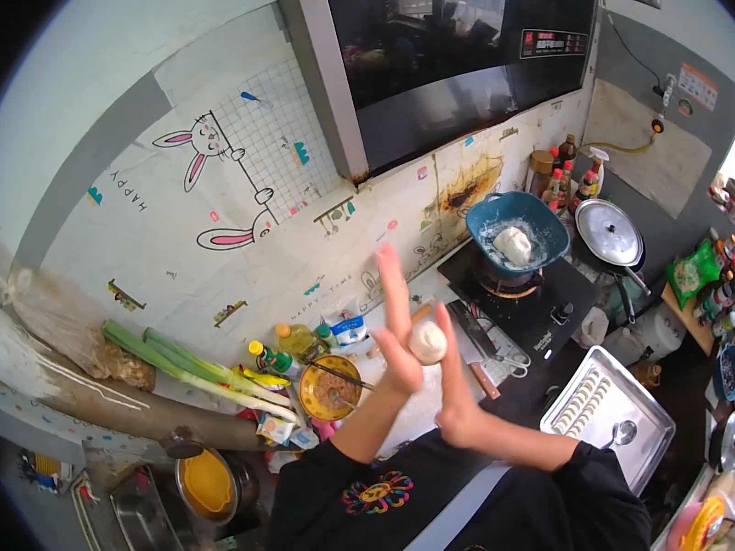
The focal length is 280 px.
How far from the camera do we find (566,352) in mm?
1258

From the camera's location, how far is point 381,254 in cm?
28.3

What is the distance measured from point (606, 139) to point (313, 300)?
4.512ft

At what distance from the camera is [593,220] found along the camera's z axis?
0.749m

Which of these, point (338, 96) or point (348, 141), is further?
point (348, 141)

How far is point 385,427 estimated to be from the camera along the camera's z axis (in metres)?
0.297

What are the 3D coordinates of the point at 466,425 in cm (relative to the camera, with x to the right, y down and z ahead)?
(9.6, 14.8, 24.0)

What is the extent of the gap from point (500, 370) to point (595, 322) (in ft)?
2.996

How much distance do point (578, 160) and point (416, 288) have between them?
1113 millimetres

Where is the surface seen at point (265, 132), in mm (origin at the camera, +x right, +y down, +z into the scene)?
(-163, -224, 383)

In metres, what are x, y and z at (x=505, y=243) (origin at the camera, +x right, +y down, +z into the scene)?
(0.371, -0.090, 0.702)

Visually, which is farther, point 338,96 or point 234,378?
point 234,378

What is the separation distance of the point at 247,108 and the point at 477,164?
0.626m

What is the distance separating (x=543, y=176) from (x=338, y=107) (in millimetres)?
903

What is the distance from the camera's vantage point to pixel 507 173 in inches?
33.32

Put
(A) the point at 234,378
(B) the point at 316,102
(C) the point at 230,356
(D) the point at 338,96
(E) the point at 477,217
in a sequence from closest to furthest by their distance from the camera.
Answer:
(D) the point at 338,96, (B) the point at 316,102, (A) the point at 234,378, (C) the point at 230,356, (E) the point at 477,217

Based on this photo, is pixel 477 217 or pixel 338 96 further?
pixel 477 217

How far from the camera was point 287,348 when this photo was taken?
748 millimetres

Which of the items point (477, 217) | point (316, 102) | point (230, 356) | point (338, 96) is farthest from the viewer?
point (477, 217)

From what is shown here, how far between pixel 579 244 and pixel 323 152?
87.3 centimetres

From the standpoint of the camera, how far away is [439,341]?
0.252m

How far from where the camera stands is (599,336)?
1.074 meters

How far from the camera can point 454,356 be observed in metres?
0.261
